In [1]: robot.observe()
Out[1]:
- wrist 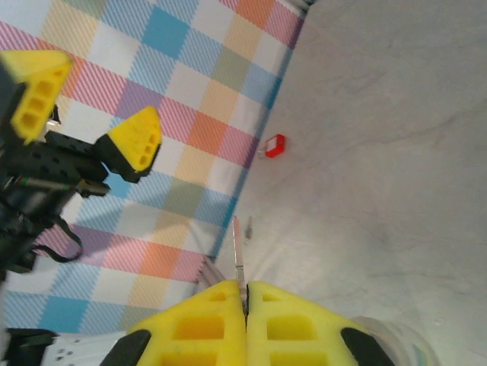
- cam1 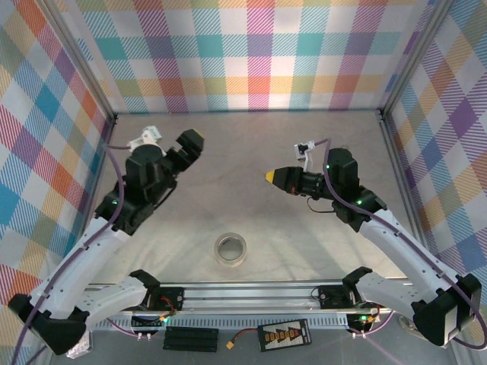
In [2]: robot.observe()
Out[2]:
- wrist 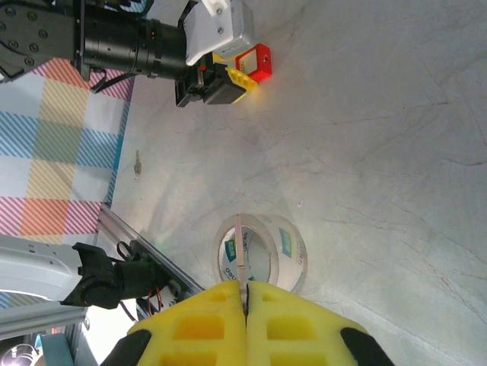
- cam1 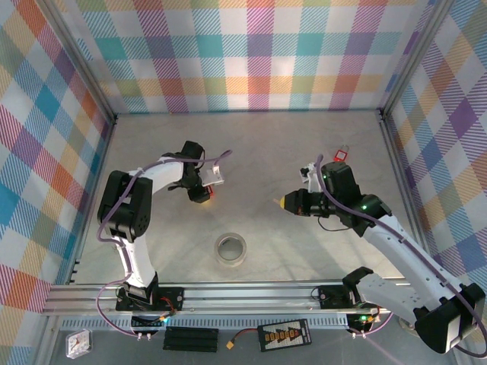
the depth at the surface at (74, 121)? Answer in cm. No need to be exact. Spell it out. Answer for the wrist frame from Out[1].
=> Sixty-four centimetres.
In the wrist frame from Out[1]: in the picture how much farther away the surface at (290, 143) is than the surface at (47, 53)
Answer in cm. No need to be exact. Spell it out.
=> Forty-four centimetres.
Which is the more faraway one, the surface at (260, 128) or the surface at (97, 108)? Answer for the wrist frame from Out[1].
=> The surface at (260, 128).
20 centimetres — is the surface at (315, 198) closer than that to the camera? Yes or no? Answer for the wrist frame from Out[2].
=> No.
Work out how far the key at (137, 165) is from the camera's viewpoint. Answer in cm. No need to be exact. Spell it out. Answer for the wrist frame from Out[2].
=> Sixty-three centimetres.
